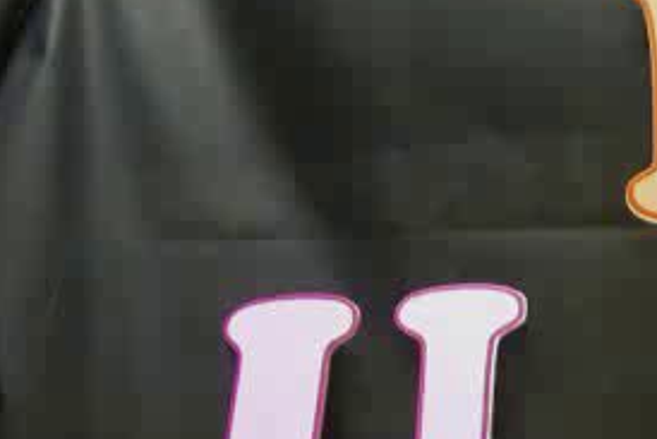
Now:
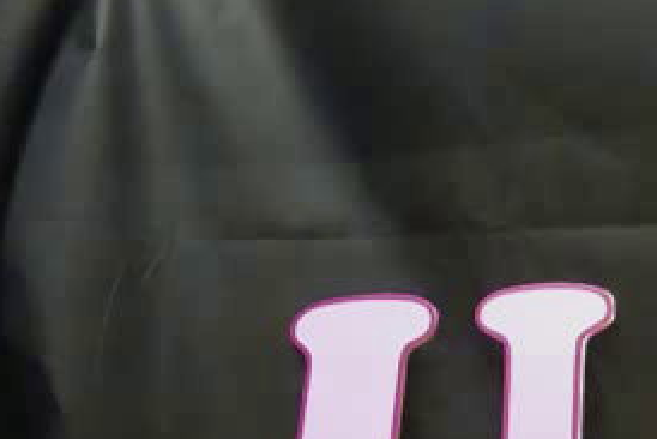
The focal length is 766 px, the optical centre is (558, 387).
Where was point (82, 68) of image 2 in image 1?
[34, 74]
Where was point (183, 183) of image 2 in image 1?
[123, 187]
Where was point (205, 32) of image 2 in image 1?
[149, 40]
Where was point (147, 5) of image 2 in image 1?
[97, 13]
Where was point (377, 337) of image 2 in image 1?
[302, 334]
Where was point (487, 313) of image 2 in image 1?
[406, 312]
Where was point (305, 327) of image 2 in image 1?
[236, 325]
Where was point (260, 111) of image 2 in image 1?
[197, 117]
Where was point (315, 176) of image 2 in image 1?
[250, 178]
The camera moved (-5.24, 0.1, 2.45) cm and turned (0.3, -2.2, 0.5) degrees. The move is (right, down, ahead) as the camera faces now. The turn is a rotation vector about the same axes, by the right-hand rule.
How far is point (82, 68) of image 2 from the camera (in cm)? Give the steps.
In image 1: (34, 74)
Lens distortion: too large to triangulate
Depth ≈ 56.6 cm
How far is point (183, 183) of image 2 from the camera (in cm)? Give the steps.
In image 1: (123, 187)
Lens distortion: too large to triangulate
Depth ≈ 65.3 cm
